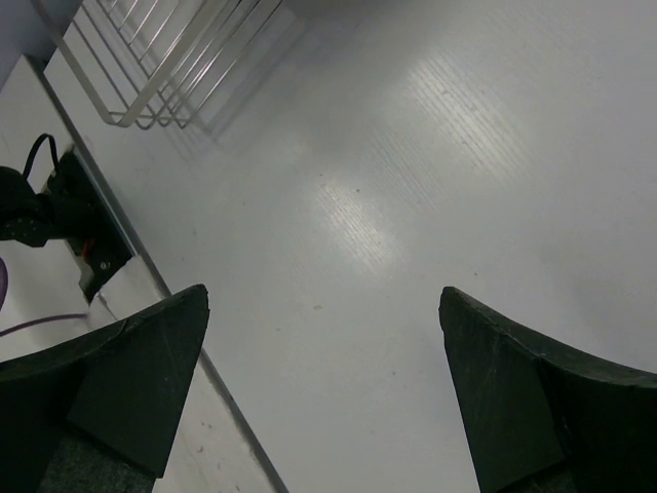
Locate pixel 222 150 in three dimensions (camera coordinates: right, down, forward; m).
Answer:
(-0.136, -0.112, 0.478)

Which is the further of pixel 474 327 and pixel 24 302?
pixel 24 302

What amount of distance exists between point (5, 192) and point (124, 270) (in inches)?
6.30

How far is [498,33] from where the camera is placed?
34.2 cm

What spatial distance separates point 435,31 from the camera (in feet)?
1.198

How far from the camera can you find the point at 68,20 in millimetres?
588

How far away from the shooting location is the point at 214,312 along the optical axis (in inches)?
19.43

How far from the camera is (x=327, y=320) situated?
1.393 ft

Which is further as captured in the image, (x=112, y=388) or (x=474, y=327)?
(x=474, y=327)

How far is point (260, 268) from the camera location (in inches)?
18.11

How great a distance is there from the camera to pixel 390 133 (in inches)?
15.24

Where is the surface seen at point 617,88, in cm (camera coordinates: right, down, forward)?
(21.6, -12.0, 30.7)

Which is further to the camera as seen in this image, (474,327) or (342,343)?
(342,343)

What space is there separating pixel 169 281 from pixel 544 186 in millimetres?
445

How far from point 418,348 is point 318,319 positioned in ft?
0.357

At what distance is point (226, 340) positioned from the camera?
0.487m

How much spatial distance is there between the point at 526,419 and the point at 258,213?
1.329 ft

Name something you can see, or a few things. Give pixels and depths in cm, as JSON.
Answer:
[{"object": "bare table", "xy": [390, 226], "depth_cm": 39.0}]
